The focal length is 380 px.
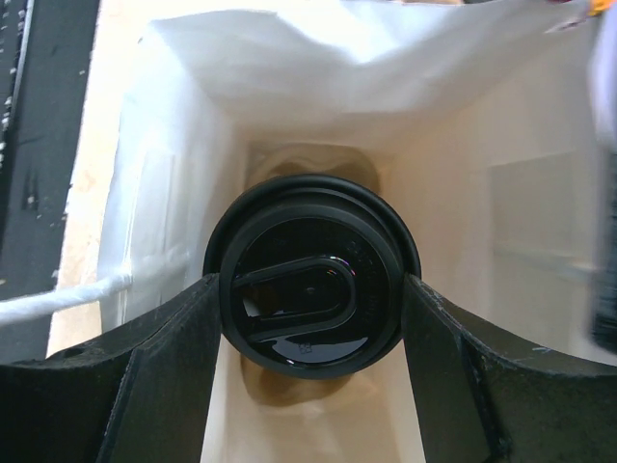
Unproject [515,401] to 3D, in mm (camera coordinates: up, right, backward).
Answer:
(-26, 32, -60)

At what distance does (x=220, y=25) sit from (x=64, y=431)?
153 mm

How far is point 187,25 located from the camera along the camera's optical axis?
0.154 metres

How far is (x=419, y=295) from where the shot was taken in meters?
0.118

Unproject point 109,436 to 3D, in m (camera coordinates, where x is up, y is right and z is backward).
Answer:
(-0.034, -0.035, -0.064)

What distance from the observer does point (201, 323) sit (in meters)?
0.109

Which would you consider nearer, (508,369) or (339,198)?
(508,369)

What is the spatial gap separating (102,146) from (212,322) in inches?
9.17

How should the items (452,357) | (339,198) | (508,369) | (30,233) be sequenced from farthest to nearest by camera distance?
(30,233), (339,198), (452,357), (508,369)

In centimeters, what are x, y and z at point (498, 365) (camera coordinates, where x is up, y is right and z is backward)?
(-2.2, 3.2, -6.5)

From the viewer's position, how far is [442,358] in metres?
0.094

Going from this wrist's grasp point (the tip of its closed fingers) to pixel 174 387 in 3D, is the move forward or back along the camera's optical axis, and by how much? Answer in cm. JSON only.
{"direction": "back", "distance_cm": 6.0}

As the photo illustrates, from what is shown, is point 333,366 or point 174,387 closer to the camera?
point 174,387

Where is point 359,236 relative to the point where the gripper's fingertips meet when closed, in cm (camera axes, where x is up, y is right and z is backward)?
(1.8, 1.7, 0.9)

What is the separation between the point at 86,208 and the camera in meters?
0.283

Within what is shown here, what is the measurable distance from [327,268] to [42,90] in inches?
10.38

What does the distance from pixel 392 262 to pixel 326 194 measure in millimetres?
36

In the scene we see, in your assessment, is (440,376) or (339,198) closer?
(440,376)

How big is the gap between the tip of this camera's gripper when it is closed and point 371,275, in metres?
0.024

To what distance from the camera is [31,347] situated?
0.885 feet

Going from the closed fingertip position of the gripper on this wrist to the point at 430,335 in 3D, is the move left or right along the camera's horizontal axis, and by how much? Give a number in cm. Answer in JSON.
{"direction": "right", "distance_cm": 3.2}

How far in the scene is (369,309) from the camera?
143 millimetres

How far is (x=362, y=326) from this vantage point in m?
0.144

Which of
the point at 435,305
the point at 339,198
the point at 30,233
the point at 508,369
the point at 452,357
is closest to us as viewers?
the point at 508,369

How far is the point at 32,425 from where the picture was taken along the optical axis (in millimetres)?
49

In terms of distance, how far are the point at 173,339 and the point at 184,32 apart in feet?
0.424

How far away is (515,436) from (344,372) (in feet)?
0.293
